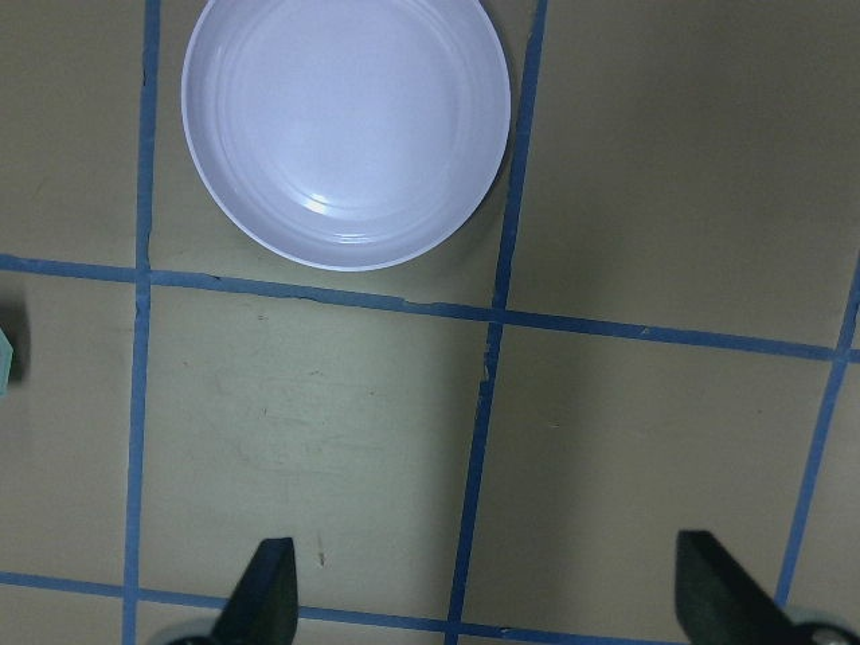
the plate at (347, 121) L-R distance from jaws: 7.0 cm left.
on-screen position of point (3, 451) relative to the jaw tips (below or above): Above.
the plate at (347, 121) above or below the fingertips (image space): Above.
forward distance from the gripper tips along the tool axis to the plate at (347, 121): 26.2 cm.
